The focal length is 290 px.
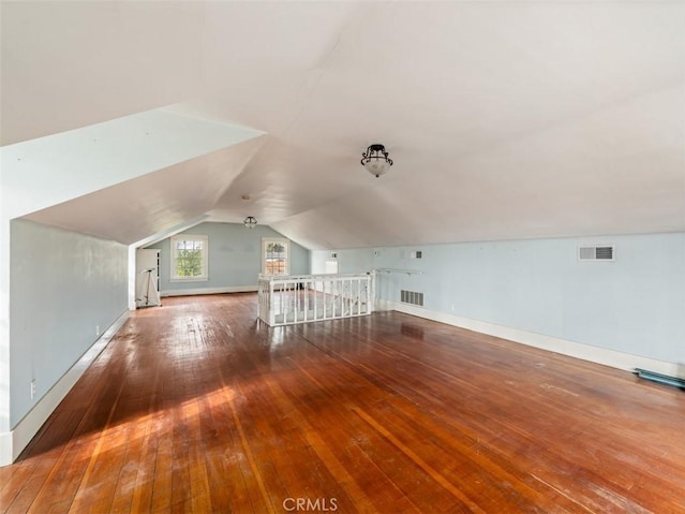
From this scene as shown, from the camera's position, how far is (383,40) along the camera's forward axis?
4.78ft

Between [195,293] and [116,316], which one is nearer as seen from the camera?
[116,316]

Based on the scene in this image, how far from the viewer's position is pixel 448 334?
16.7 feet

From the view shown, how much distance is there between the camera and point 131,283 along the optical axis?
7.03m

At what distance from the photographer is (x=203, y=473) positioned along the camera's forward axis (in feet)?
5.99

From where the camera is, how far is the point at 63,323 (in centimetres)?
291

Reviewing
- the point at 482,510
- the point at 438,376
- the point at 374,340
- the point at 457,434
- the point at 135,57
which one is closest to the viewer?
the point at 135,57

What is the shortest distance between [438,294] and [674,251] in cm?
341

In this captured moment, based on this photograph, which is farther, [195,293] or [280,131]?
[195,293]

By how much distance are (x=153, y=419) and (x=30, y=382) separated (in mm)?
927

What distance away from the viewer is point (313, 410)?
8.46 ft

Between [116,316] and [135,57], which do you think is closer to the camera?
[135,57]

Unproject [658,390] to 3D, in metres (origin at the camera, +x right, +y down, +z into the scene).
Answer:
(3.33, 1.40, 3.03)

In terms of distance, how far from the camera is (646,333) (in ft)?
11.1

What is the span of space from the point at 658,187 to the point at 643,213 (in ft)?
1.68

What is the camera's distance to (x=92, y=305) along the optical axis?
3896 mm

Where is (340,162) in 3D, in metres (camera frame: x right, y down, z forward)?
(-0.02, -1.15, 3.51)

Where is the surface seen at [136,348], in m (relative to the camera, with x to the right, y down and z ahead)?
(-3.07, 1.36, 4.31)

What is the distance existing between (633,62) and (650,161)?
1.30 meters

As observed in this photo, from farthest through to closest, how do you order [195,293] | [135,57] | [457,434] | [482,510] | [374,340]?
[195,293]
[374,340]
[457,434]
[482,510]
[135,57]

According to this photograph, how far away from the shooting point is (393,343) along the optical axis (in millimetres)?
4541

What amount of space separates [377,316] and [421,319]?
0.97m

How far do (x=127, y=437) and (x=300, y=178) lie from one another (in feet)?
11.1
